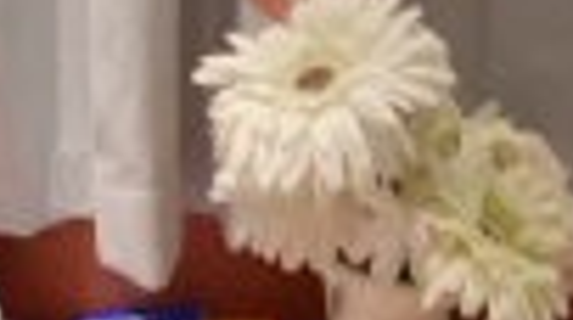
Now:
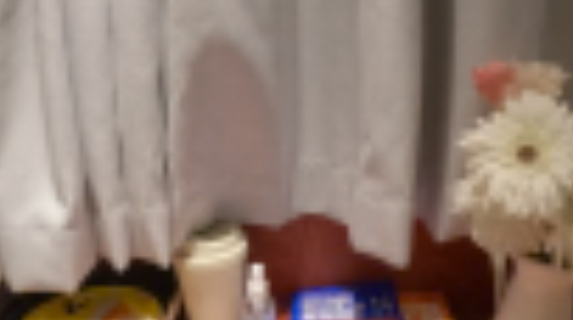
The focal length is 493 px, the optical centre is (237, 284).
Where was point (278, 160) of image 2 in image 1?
[12, 145]
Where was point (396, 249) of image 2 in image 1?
[139, 260]
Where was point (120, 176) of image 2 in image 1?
out of view
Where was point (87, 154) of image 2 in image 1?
out of view
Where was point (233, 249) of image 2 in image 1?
out of view
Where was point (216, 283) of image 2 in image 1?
out of view
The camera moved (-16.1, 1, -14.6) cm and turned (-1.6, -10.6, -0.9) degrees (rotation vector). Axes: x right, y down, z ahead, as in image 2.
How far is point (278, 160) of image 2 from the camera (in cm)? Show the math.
Same point in image 1: (12, 145)
Lens distortion: too large to triangulate
Estimated depth ≈ 54.1 cm
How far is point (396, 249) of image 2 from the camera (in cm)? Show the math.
Same point in image 1: (139, 260)
Lens distortion: too large to triangulate
Estimated depth ≈ 47.5 cm
